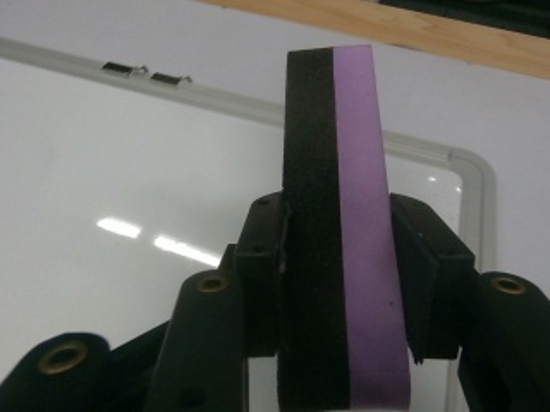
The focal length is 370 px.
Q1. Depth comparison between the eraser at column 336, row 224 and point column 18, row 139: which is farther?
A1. Point column 18, row 139.

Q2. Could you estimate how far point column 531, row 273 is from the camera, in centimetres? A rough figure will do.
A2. ~17 cm.

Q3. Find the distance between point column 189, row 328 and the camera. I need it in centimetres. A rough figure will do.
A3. ~6 cm.

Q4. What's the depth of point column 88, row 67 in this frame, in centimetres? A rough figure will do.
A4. ~24 cm.

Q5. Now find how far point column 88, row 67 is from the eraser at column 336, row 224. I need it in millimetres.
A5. ~223 mm.

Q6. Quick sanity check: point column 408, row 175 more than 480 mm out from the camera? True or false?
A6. False.

